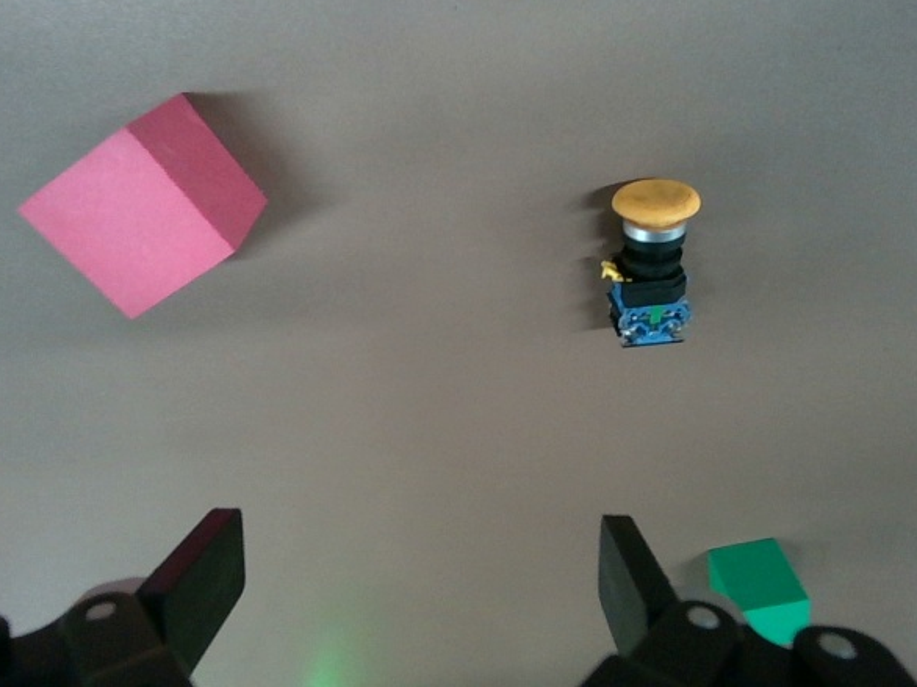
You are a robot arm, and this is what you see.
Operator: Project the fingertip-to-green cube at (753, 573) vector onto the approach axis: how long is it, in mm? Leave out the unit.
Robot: 246
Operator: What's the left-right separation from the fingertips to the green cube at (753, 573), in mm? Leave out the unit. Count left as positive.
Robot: -215
